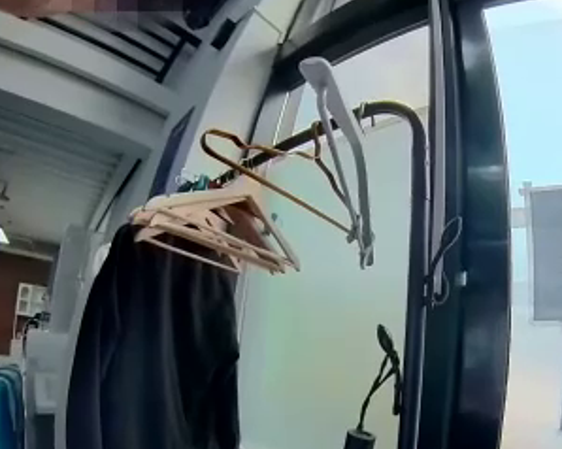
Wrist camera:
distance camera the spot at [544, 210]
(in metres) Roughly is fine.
0.45 metres

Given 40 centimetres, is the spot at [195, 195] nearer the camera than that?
no

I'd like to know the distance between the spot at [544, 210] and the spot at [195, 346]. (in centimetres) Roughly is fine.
94 centimetres

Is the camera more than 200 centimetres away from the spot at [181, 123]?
no

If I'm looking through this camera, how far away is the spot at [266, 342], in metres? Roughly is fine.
0.98 metres

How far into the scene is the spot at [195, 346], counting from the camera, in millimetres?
775 millimetres

